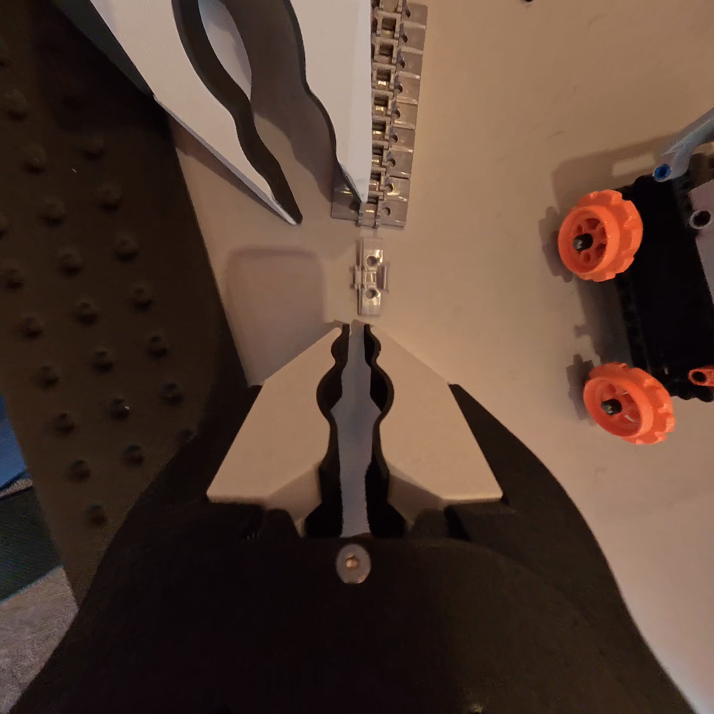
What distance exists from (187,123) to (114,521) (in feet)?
0.540

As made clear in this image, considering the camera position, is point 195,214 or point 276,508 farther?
point 195,214

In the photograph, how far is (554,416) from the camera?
6.55 inches

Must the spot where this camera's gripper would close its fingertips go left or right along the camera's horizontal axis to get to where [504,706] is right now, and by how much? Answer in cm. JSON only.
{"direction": "right", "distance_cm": 1.8}

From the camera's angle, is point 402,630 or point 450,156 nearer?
point 402,630

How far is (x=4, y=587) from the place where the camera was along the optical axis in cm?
28.3

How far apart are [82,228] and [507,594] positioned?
0.185m

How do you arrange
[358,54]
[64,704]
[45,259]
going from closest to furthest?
[64,704] → [358,54] → [45,259]

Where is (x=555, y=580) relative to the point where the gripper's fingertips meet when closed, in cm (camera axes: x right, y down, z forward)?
(3.3, 5.3, -10.1)

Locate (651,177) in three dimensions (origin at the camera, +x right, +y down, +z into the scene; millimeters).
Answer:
(129, -78, 131)

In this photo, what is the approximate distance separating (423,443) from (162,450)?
11.9 cm

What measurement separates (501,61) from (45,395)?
27.1 cm

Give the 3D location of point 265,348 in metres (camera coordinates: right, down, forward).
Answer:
(-0.047, -0.004, 0.154)

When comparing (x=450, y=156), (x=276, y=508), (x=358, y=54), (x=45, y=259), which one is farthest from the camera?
(x=450, y=156)

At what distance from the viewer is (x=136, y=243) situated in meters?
0.129

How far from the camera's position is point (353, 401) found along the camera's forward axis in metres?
0.159

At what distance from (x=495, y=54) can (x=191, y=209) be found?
0.573 feet

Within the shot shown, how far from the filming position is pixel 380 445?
7.5 centimetres

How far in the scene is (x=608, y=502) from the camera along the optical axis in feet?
0.560

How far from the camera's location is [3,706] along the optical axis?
36.11 inches

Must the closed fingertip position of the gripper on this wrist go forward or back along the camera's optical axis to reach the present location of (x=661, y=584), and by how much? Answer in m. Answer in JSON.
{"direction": "forward", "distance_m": 0.023}

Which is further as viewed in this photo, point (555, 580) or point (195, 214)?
point (195, 214)

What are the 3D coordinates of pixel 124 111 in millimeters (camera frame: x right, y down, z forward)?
(-100, -106, 129)

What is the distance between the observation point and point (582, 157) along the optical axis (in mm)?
161

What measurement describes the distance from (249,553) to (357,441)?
0.366 ft

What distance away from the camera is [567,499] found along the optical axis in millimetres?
64

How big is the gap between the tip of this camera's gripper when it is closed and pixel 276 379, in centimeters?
6.6
